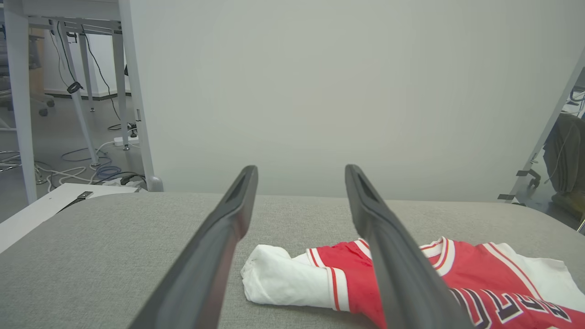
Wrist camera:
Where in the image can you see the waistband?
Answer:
No waistband in view, so I can't say.
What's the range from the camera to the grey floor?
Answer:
1583 millimeters.
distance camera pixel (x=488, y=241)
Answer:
382 millimeters.
